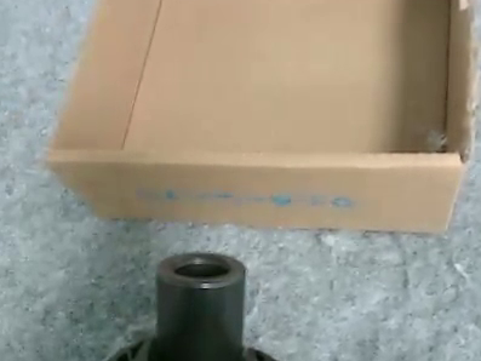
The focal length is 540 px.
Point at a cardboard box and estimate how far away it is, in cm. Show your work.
Position in the image: (263, 193)
Opposite edges: (71, 86), (474, 100)
Size in the image = √((474 − 71)² + (100 − 86)²) = 403 px
True size ≈ 15.3 cm
Distance from the camera = focal length × true size / size in the image = 540 × 15.3 / 403 = 20.5 cm
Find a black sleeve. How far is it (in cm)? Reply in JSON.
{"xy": [201, 326], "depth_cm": 11.7}
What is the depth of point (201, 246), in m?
0.24
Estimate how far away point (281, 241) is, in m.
0.23
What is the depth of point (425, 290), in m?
0.20
